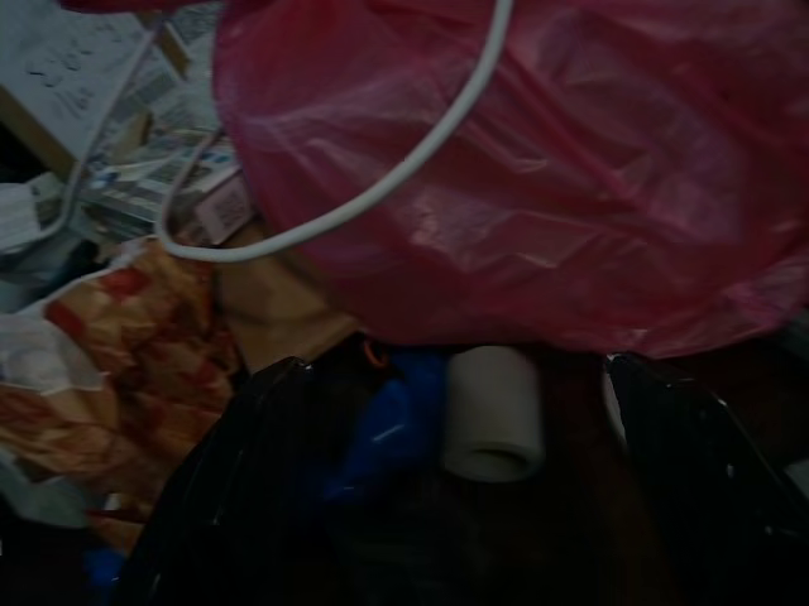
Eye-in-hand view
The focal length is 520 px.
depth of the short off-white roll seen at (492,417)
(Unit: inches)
about 6.2 inches

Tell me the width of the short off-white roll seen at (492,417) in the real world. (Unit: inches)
about 1.2 inches

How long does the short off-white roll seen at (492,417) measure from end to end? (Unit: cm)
about 4.4 centimetres

